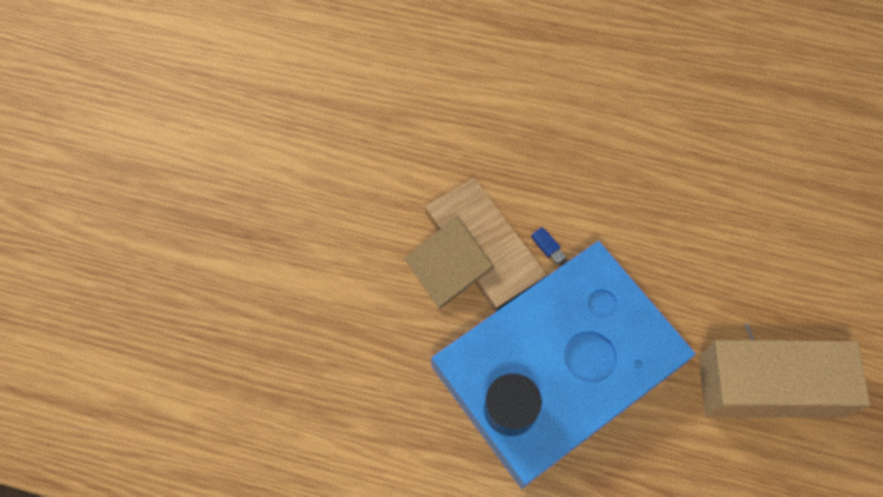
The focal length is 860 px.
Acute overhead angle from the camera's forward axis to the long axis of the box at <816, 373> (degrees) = 89
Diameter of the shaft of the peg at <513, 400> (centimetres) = 5.2
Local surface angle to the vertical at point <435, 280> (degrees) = 68
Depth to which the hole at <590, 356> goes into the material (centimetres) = 0.8
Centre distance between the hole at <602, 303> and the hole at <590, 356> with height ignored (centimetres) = 5.7
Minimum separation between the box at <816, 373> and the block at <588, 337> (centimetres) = 1.4
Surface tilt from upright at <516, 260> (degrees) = 90
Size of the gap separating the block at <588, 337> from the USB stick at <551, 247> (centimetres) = 1.2
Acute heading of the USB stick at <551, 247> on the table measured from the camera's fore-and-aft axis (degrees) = 38
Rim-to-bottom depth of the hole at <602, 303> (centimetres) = 0.5
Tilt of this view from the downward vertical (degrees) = 22
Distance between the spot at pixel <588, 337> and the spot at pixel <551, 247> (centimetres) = 11.1
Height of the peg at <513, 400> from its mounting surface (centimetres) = 3.6
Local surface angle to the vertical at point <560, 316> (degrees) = 90
